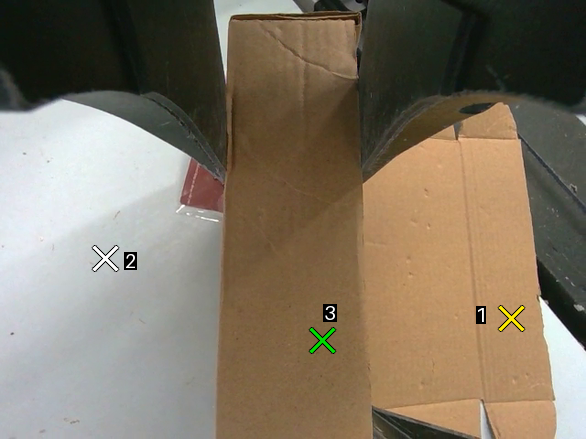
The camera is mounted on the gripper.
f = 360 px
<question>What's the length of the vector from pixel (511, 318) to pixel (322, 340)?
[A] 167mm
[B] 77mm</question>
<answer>A</answer>
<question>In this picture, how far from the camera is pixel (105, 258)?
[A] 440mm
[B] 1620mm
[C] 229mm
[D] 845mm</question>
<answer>C</answer>
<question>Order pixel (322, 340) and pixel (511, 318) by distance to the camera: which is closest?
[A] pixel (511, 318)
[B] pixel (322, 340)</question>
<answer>B</answer>
